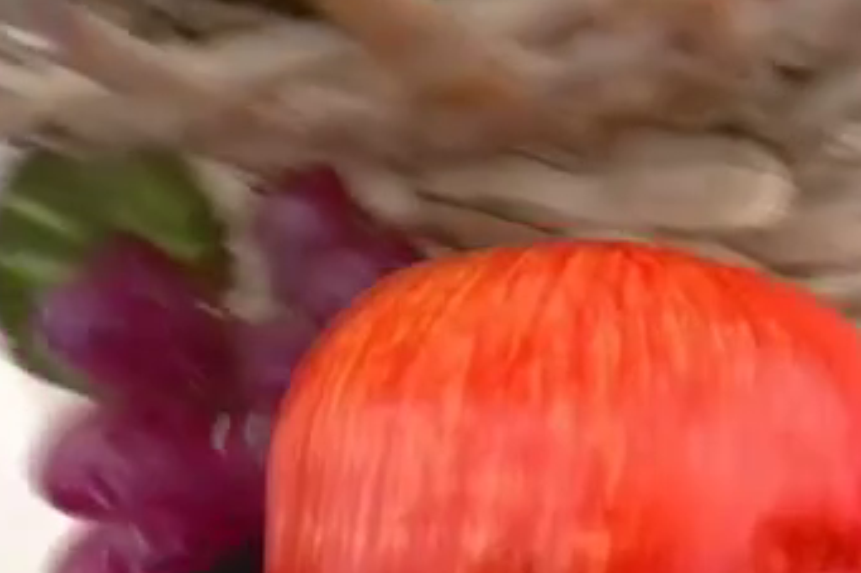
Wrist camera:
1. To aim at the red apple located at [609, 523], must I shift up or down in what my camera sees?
up
